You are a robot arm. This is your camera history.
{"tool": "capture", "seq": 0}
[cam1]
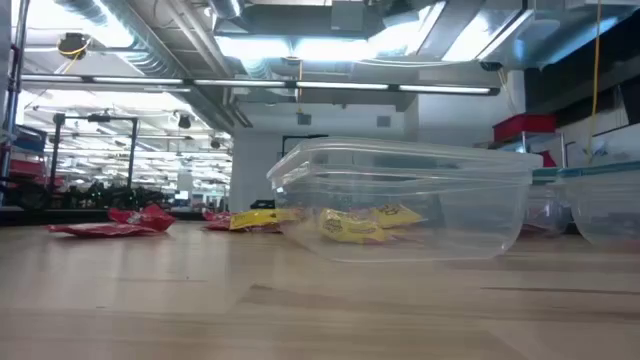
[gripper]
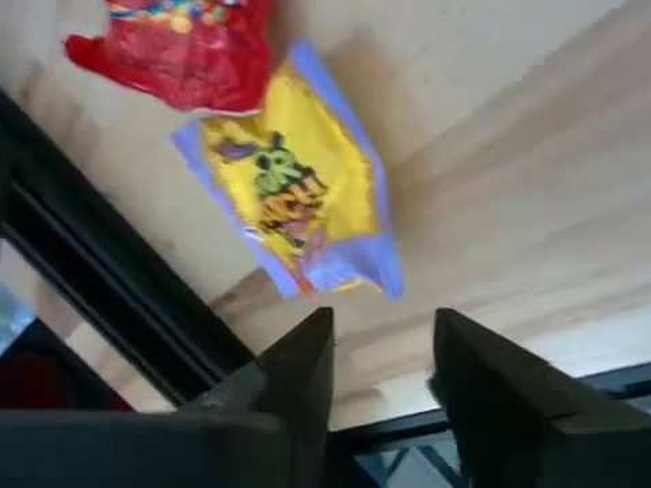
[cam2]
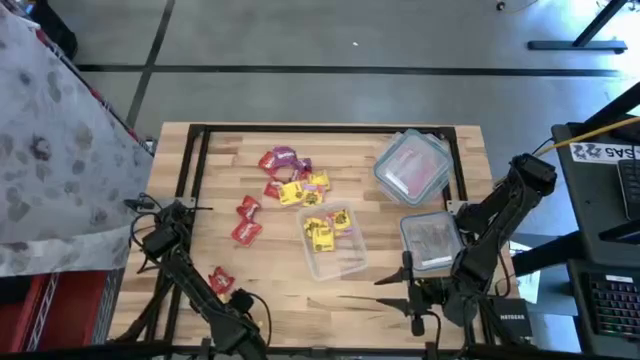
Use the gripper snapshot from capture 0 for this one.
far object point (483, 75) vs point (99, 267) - Point (99, 267)
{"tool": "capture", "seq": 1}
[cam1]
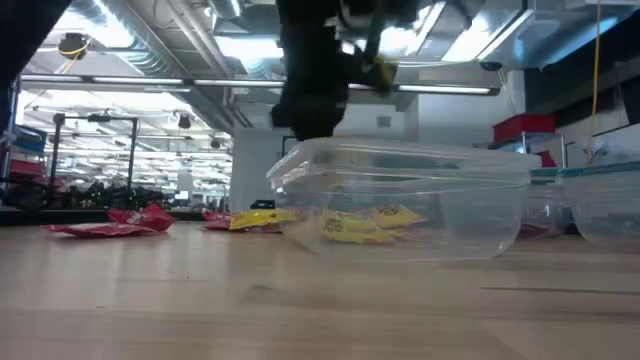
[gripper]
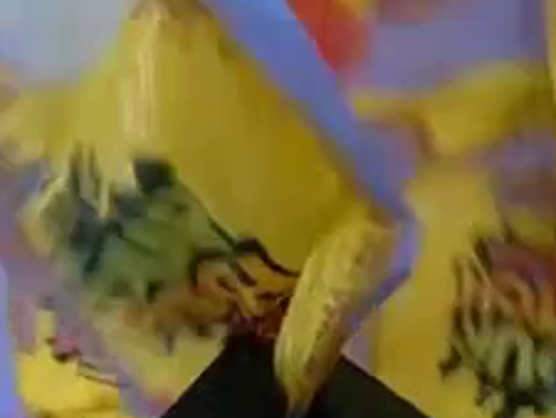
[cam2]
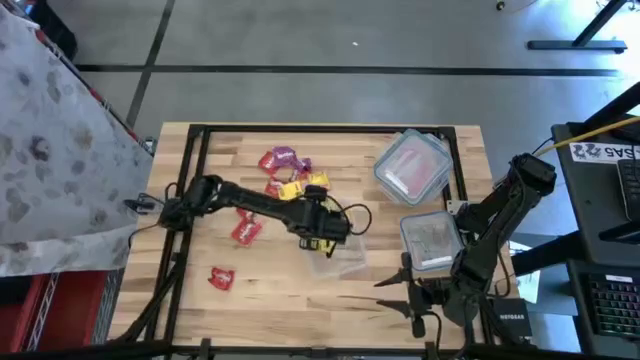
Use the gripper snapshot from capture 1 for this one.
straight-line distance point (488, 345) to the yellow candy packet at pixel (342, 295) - 8 centimetres
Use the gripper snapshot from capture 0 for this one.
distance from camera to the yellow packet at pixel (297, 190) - 15 centimetres
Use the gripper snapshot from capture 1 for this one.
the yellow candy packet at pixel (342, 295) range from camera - 9 centimetres
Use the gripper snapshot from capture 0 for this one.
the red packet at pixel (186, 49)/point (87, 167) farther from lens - Point (87, 167)
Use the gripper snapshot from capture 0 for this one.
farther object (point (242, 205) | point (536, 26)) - Point (242, 205)
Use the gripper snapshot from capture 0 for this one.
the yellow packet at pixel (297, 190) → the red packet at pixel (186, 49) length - 6 centimetres
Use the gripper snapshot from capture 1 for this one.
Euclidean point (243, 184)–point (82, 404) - 14 centimetres
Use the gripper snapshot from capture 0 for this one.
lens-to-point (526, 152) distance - 12 centimetres
